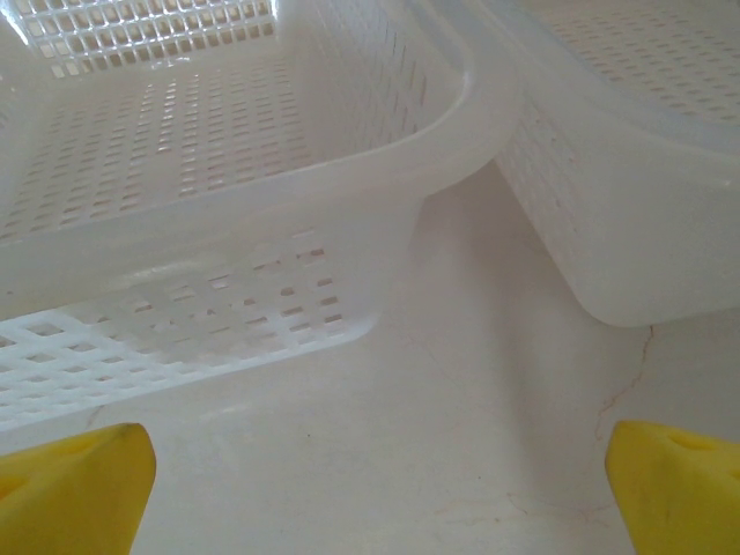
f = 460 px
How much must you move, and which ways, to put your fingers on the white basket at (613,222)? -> Right: 6.2 cm, up: 3.3 cm and forward: 4.5 cm.
